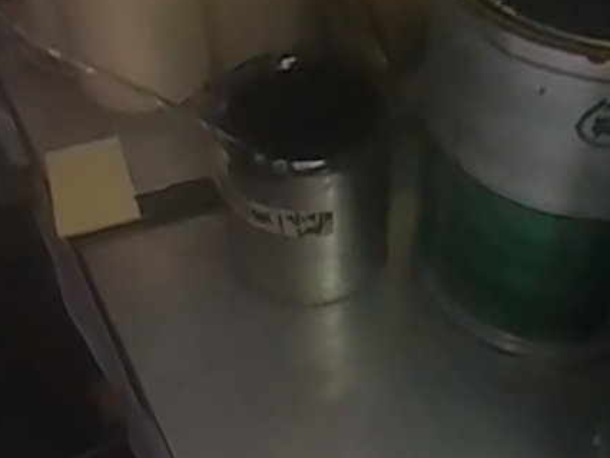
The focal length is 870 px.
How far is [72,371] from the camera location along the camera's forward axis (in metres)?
1.568

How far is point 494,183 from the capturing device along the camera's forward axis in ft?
1.334

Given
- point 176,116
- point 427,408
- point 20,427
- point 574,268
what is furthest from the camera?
point 20,427

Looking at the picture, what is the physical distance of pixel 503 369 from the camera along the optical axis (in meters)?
0.479

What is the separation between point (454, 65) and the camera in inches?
15.70

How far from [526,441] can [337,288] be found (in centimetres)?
13.7

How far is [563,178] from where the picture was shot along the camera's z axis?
14.88 inches

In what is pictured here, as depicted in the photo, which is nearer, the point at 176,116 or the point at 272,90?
the point at 272,90

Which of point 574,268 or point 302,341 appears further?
point 302,341

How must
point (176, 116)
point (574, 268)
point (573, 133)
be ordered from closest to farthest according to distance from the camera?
point (573, 133)
point (574, 268)
point (176, 116)

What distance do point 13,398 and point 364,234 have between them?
4.017 ft

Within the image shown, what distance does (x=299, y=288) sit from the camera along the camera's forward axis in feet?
1.668

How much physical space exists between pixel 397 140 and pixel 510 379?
14.4cm

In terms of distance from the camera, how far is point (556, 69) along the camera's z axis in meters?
0.345

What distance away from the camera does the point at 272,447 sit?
467 millimetres

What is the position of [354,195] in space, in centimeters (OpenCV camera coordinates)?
(2.7, -1.8, 47.5)

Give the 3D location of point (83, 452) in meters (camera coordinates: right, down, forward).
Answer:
(-0.400, 0.405, 1.562)

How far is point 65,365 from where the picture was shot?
5.138 feet

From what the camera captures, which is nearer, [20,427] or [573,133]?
[573,133]

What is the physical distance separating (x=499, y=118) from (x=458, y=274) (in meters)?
0.126

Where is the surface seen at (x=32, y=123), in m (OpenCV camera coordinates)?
(-0.246, -0.094, 0.798)

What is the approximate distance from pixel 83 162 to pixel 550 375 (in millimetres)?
323

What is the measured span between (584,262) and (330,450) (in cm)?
16.2
